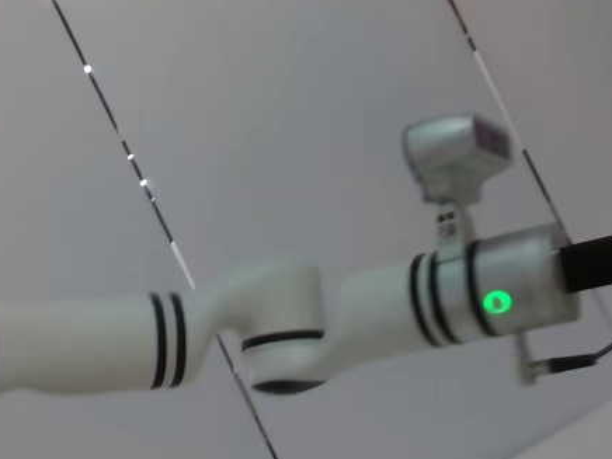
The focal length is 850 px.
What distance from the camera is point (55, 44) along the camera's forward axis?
857 millimetres

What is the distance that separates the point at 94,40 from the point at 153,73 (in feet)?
0.21

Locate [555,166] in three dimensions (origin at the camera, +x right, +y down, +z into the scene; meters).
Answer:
(0.262, -0.066, 0.890)

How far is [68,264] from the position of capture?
833 mm

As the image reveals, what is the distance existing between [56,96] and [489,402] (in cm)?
54.0

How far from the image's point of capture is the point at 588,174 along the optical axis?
84.7 cm

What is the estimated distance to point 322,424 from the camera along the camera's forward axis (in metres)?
0.86

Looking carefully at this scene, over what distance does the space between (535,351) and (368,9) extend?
40.8 cm

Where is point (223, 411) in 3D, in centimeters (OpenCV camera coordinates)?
(-8.2, 18.2, 84.5)

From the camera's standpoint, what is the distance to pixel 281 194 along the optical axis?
882mm

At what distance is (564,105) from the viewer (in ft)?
2.75

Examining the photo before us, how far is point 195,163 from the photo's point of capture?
34.30 inches

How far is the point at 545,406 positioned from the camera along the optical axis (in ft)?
2.95

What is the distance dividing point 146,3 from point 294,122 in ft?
0.63

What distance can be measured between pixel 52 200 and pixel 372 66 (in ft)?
1.17

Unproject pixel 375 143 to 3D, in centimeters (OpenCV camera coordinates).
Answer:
(7.4, -9.1, 90.2)

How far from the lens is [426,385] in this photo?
34.81 inches

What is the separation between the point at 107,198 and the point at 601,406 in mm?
563
